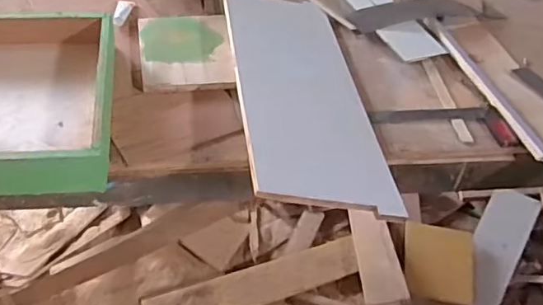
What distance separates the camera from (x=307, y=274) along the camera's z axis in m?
1.837

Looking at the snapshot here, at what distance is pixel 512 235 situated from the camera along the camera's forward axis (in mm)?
1939

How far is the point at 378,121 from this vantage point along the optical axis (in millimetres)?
1241

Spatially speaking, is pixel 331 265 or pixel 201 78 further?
pixel 331 265

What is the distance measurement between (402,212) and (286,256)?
0.851m

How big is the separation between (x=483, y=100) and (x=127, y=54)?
0.830 metres

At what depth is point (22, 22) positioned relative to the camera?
1.257 meters

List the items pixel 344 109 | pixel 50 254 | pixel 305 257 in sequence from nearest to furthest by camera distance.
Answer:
pixel 344 109, pixel 50 254, pixel 305 257

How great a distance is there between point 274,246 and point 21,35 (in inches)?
41.41

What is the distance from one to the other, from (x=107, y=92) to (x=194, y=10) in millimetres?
443

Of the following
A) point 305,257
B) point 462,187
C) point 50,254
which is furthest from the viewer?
point 305,257

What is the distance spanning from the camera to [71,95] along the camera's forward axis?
117.8cm

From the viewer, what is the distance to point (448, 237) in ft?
6.220

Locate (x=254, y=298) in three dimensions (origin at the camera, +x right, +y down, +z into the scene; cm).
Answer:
(-5.6, 43.8, 173.1)

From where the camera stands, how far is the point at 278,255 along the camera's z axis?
1889 mm

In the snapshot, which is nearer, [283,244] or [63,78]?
[63,78]

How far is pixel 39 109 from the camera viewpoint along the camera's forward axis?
1.145m

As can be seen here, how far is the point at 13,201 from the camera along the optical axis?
1.112 meters

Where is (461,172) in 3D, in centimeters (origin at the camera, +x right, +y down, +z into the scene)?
(39.5, 4.1, 125.9)

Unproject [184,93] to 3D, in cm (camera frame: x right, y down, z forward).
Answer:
(-19.5, -13.2, 125.6)

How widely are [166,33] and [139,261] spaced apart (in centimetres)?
71.6

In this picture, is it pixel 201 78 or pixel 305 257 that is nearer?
pixel 201 78

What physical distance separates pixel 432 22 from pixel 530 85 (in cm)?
28.6
